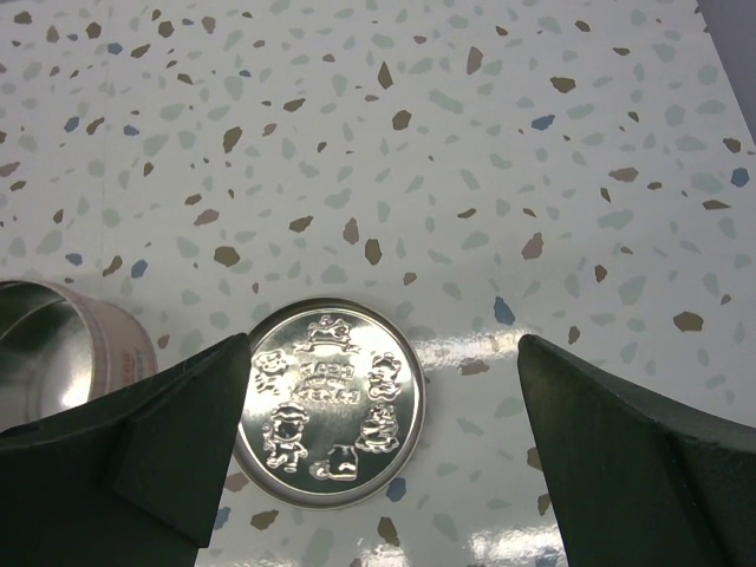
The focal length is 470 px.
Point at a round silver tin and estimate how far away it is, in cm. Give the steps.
Pixel: (334, 404)
Endpoints: (319, 506), (347, 300)
Size in the image = sqrt((347 - 319)^2 + (506 - 300)^2) = 208 px
Actual size ≈ 13.7 cm
Depth = focal length * actual size / size in the image = 470 * 13.7 / 208 = 31.0 cm
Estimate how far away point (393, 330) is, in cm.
32.2
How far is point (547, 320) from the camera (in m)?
0.320
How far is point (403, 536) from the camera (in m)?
0.293
